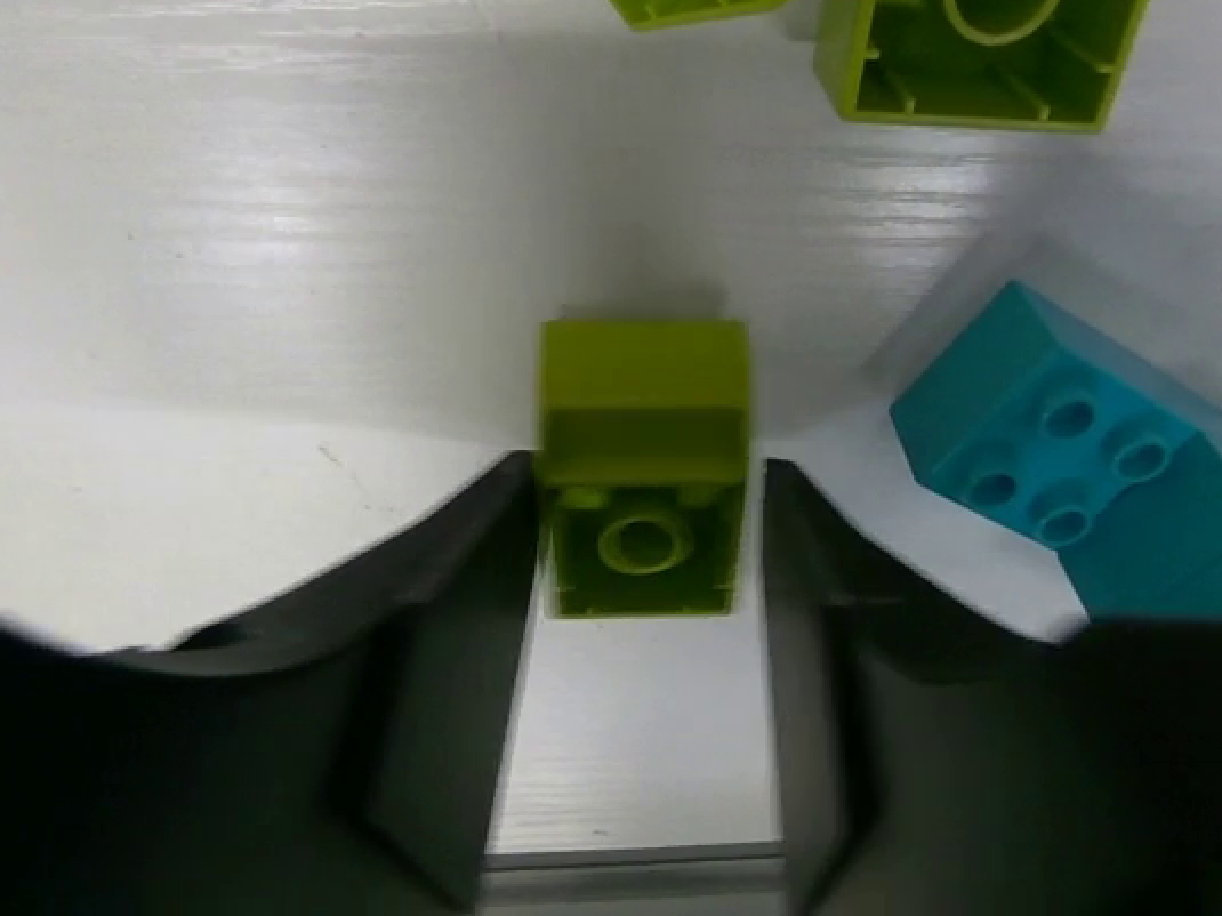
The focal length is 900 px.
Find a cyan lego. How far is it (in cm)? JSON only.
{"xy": [1033, 423], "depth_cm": 13.4}
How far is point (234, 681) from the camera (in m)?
0.048
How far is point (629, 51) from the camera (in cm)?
11.7
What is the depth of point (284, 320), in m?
0.139
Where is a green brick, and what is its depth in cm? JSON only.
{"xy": [983, 7], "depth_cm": 10.0}
